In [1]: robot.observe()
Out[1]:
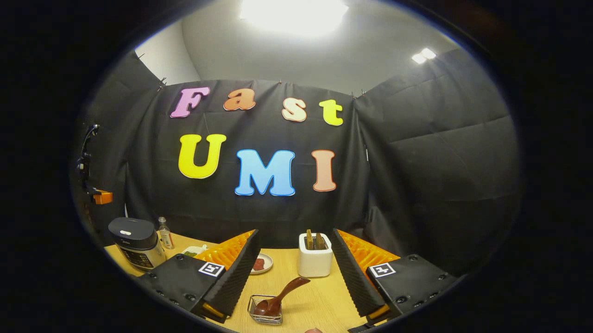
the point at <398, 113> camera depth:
75.4 cm
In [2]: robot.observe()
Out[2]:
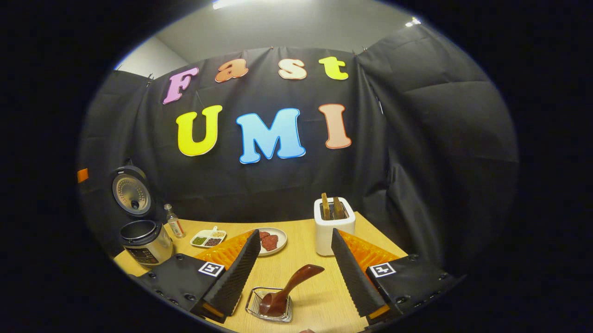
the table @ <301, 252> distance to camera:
44.4 cm
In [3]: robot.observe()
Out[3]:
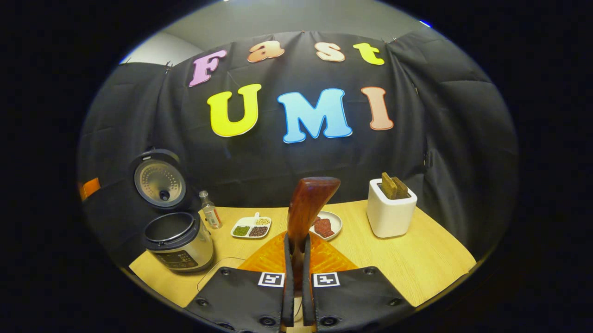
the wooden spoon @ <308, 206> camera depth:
10.2 cm
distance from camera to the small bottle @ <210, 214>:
52.8 cm
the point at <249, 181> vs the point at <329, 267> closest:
The point at <329, 267>
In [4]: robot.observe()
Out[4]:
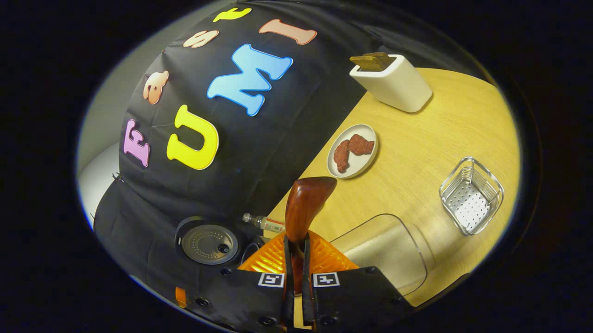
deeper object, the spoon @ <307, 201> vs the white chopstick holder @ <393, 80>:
The white chopstick holder
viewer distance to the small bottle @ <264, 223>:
55.5 cm
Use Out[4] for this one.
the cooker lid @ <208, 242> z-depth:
38.6 cm
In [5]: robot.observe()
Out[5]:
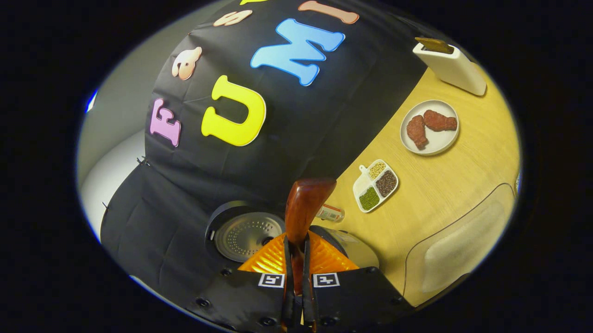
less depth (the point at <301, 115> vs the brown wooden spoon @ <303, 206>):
The brown wooden spoon @ <303, 206>
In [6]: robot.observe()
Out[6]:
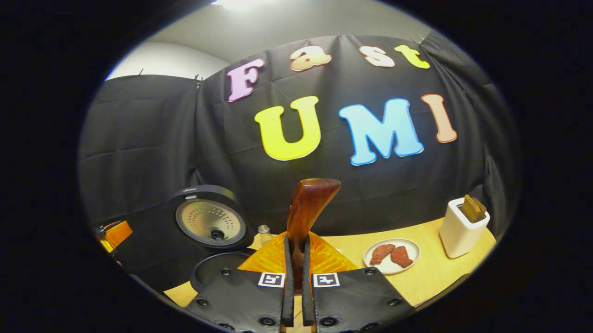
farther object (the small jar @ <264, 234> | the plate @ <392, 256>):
The small jar
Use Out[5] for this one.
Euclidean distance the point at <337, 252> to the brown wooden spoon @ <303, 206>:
5.2 cm
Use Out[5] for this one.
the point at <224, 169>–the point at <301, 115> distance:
57.1 cm
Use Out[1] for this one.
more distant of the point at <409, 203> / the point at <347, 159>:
The point at <347, 159>
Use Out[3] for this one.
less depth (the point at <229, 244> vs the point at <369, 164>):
The point at <229, 244>
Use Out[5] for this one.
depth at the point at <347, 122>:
62.2 cm
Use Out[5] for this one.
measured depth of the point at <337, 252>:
9.4 cm
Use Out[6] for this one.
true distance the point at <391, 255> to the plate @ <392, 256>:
0.7 cm
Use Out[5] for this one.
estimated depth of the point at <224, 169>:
81.9 cm
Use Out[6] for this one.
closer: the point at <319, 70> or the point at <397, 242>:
The point at <397, 242>
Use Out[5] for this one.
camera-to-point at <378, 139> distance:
55.3 cm
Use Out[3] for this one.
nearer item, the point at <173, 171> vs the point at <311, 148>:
The point at <173, 171>
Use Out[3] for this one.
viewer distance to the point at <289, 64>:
67.9 cm
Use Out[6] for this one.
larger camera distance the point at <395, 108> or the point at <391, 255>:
The point at <395, 108>
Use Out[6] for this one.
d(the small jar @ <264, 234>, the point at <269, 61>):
120.9 cm
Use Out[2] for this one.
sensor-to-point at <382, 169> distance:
81.9 cm
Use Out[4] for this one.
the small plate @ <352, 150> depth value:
47.4 cm
